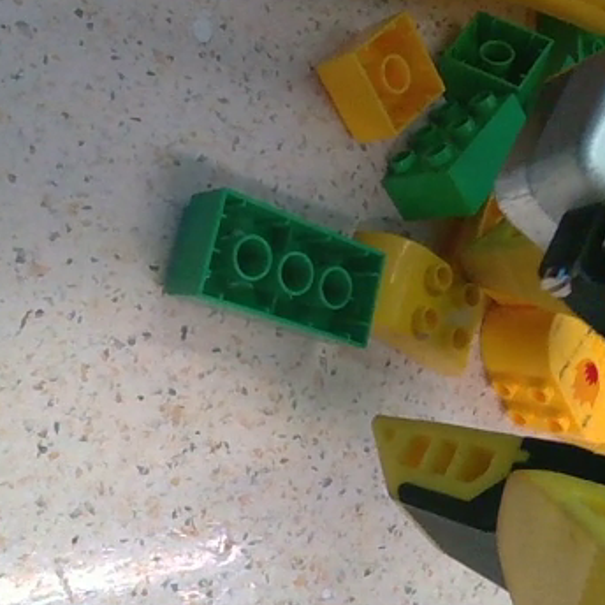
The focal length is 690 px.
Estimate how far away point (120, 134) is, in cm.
19.9
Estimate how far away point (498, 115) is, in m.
0.24
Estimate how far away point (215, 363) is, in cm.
21.3
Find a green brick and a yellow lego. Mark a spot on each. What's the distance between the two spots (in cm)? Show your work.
Green brick: at (247, 255), depth ~ 20.2 cm
Yellow lego: at (384, 80), depth ~ 22.7 cm
Gap in the image plane ~ 7.4 cm
Depth gap = 22.7 - 20.2 = 2.5 cm
Distance = sqrt(gap in the image plane**2 + depth gap**2) = sqrt(7.4**2 + 2.5**2) = 7.8 cm
